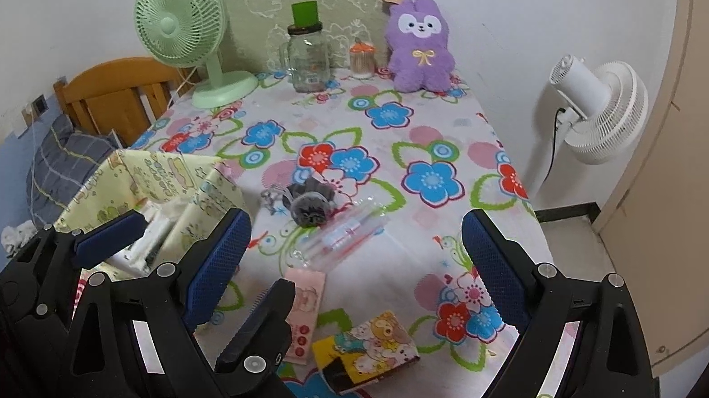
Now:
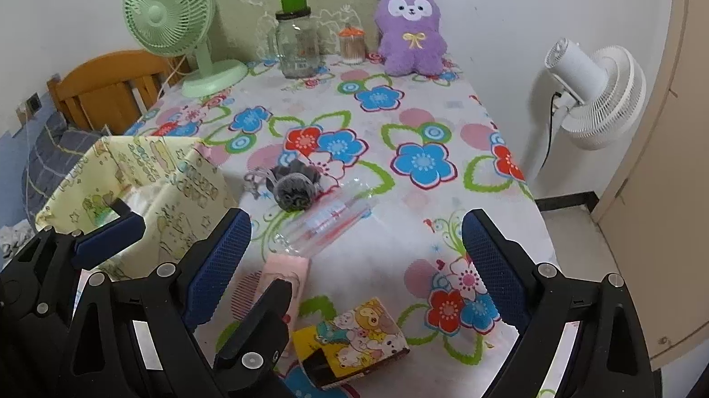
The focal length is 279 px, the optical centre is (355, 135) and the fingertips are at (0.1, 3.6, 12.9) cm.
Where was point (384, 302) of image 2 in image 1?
[397, 314]
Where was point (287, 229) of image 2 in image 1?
[304, 245]
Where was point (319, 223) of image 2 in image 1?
[335, 240]
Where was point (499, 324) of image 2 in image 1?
[501, 333]
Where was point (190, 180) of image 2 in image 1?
[212, 199]
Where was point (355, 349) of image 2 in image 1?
[371, 357]
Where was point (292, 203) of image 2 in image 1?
[309, 221]
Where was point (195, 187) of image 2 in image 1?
[217, 205]
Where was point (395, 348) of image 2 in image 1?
[407, 356]
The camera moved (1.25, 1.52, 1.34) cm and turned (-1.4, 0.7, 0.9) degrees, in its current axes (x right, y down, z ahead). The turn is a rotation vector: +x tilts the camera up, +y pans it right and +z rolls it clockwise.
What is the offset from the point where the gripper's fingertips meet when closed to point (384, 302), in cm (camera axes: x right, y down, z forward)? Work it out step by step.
Match in image 1: (397, 314)
Lens distortion: too large to triangulate
Depth by eye: about 19.7 cm
Right of the camera: about 2.4 cm
Down from the camera: about 13.7 cm
From the fingertips = (right, down, depth) - fingertips = (2.4, 13.7, 19.7) - (0.1, 3.6, 12.9) = (2.3, 10.1, 6.8) cm
Is that point where the fingertips would close? no
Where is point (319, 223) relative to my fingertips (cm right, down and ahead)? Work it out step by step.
Match in image 1: (335, 240)
Lens distortion: too large to triangulate
Depth by eye: about 24.6 cm
Right of the camera: about -3.3 cm
Down from the camera: about 8.2 cm
From the fingertips = (right, down, depth) - fingertips = (-3.3, 8.2, 24.6) - (0.1, 3.6, 12.9) = (-3.4, 4.6, 11.7) cm
Is that point where the fingertips would close? no
